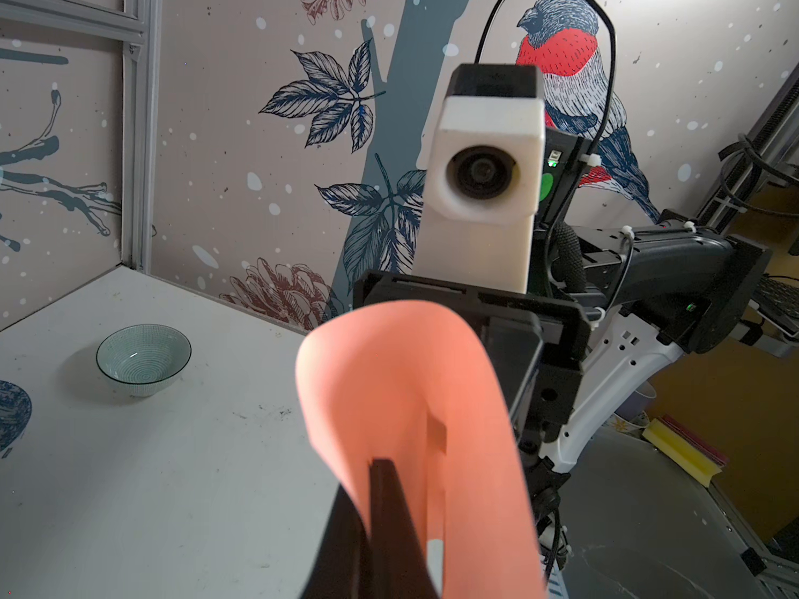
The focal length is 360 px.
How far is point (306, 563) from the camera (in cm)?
40.8
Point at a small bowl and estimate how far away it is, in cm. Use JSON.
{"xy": [144, 354], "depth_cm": 54.2}
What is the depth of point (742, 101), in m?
0.567
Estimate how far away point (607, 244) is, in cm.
30.0
